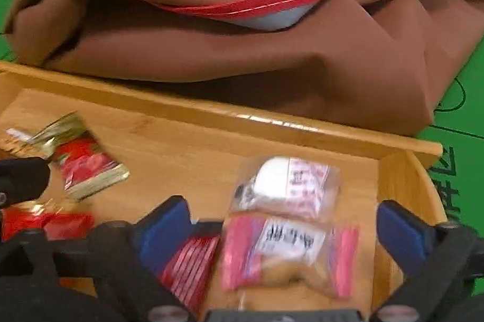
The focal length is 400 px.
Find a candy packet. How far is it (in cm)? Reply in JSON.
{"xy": [267, 249], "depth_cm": 18.6}
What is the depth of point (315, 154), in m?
0.265
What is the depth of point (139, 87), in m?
0.273
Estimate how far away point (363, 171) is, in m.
0.257
